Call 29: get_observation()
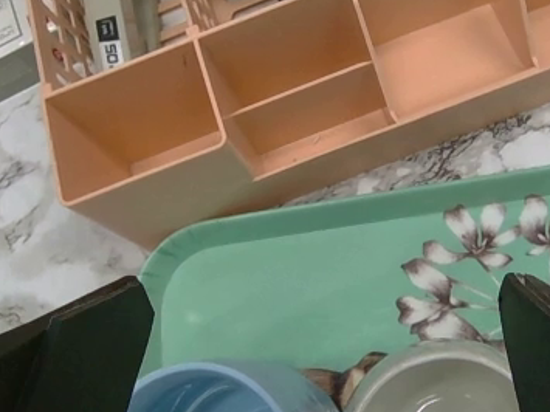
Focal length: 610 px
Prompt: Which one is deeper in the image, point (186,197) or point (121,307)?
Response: point (186,197)

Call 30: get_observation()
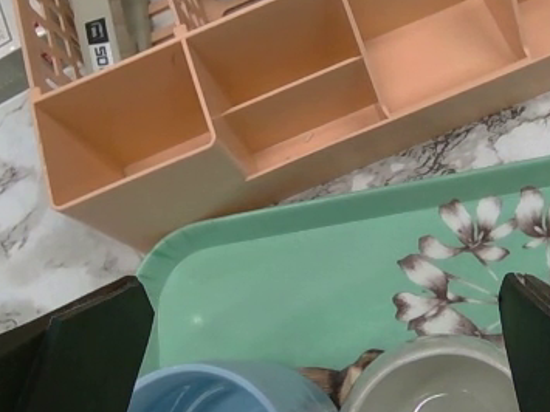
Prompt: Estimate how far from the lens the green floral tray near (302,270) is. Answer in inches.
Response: 13.3

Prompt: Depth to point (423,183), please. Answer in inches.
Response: 12.7

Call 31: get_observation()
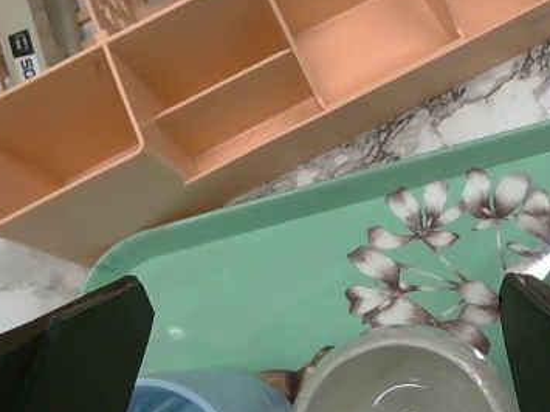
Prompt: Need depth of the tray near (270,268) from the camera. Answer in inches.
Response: 13.0

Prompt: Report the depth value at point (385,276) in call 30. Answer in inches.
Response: 12.7

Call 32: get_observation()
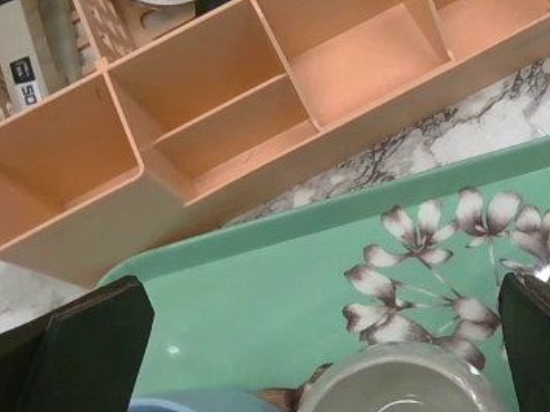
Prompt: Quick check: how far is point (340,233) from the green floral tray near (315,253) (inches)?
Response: 0.7

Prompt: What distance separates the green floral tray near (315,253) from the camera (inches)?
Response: 13.2

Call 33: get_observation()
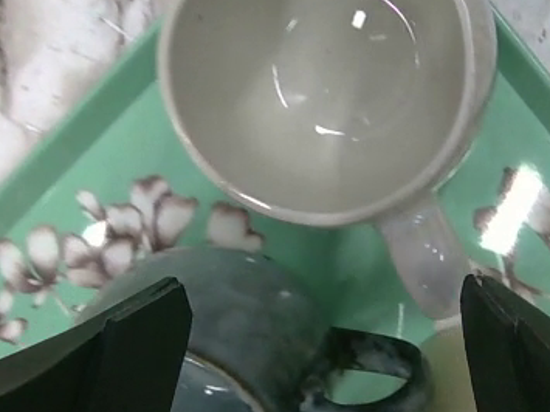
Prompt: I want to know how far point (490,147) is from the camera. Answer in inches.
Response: 8.8

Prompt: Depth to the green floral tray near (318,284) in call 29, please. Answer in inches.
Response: 13.2

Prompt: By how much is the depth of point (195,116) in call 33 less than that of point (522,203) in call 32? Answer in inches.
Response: 5.9

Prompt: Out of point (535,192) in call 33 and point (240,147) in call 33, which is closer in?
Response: point (240,147) in call 33

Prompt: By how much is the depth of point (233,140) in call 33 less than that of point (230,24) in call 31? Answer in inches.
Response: 5.7

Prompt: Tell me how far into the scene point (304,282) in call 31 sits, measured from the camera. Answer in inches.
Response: 12.7

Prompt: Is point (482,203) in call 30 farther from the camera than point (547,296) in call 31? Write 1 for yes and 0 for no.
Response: 1

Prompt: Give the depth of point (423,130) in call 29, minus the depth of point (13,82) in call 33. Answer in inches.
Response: 2.5

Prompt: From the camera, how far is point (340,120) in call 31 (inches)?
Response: 12.6

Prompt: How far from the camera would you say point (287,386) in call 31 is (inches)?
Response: 12.1

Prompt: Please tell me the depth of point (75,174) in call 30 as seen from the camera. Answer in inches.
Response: 12.7

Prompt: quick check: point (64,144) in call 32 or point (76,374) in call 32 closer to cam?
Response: point (76,374) in call 32

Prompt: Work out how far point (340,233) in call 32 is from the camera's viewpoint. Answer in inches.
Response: 13.2

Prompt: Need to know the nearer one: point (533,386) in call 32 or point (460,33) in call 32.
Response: point (533,386) in call 32

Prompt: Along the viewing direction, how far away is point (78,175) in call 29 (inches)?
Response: 12.5

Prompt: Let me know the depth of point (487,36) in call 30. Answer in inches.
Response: 12.9

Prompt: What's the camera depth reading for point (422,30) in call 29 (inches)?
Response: 13.5

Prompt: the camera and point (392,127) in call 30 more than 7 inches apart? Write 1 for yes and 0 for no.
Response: 1

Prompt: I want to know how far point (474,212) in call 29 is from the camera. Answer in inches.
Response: 12.7

